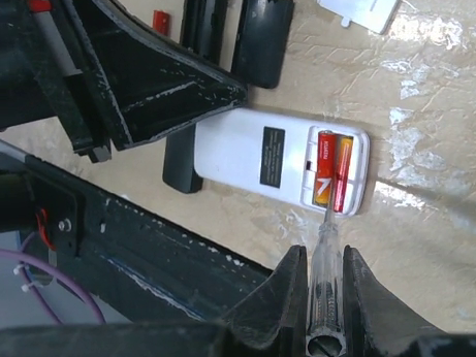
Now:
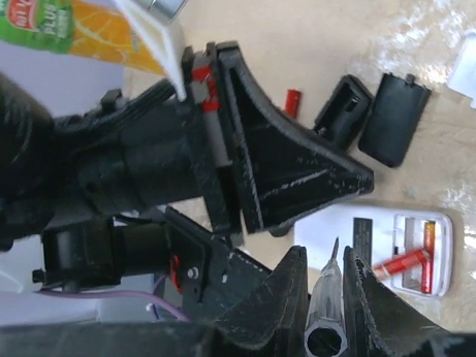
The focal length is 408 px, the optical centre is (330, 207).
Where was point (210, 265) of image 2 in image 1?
[84, 215]
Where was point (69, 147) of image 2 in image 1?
out of view
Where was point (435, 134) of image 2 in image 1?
[309, 56]
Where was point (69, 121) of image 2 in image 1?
out of view
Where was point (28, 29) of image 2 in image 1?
out of view
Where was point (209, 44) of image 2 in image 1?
out of view
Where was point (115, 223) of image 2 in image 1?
out of view
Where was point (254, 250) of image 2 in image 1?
[133, 193]
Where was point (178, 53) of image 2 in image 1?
out of view
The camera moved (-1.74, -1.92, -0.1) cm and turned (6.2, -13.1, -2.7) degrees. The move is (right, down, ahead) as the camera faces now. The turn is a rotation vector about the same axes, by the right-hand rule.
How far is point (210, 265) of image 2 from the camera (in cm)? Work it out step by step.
Same point in image 1: (84, 215)
Lens distortion: small
Without the rotation = (84, 215) rotated by (-6.2, 13.1, 2.7) degrees = (195, 248)
Shift in y = 248 − 265 = -17 px
Pixels from centre = 248 − 207 = 41 px
Depth = (focal length × move down − pixels from centre × move ahead) / shift = (408 × (-1.92) − 41 × (-0.1)) / (-17) = (-783.36 − (-4.1)) / (-17) = -779.26 / (-17) = 45.8 cm
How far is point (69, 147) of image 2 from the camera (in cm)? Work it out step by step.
Same point in image 1: out of view, so can't triangulate
Estimated depth ≈ 19.2 cm
